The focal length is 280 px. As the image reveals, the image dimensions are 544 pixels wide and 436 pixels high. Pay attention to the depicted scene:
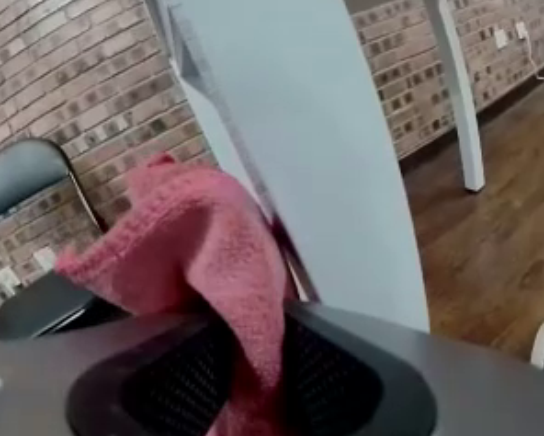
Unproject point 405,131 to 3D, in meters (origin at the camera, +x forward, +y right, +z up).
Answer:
(1.077, 0.568, 0.348)

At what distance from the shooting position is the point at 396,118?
1.04 m

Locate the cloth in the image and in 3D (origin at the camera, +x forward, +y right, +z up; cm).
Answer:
(201,252), at (9.4, -2.4, -1.2)

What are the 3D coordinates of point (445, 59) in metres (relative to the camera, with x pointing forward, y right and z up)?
(0.674, 0.532, 0.452)

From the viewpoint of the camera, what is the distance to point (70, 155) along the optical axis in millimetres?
804

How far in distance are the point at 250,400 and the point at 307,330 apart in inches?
1.69

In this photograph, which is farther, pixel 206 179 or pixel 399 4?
pixel 399 4

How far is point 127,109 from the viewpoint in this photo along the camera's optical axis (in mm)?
797

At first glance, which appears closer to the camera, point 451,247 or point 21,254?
point 451,247

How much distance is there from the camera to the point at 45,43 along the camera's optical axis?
635mm

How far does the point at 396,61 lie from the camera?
951 mm

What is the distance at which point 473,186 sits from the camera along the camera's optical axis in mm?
857

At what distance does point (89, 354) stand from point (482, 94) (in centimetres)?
165.1

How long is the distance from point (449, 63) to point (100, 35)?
43.50 inches

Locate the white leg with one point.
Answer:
(271,68)

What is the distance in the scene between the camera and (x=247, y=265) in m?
0.09

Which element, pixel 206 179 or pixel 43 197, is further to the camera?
pixel 43 197

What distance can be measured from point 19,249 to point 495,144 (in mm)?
2022

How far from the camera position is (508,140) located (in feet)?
3.24
